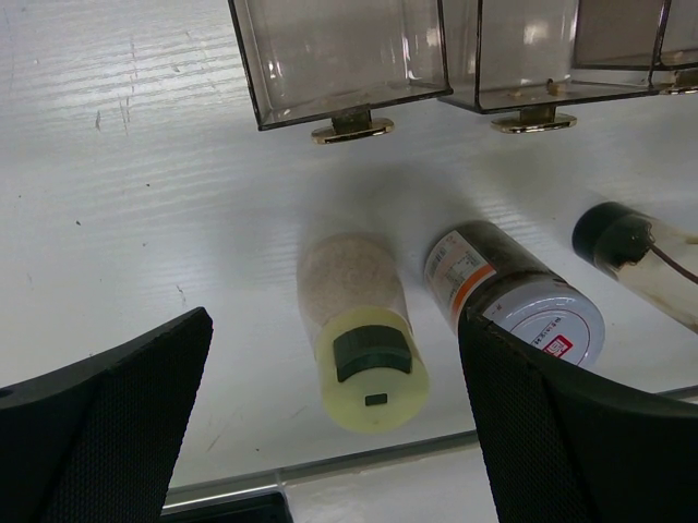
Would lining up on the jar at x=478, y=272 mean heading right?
yes
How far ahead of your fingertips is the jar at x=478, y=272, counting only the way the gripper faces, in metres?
The jar at x=478, y=272 is 0.055 metres ahead.
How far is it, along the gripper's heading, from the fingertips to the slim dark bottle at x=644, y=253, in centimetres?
Still 7.3 centimetres.
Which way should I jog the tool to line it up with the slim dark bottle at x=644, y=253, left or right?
I'd say right.
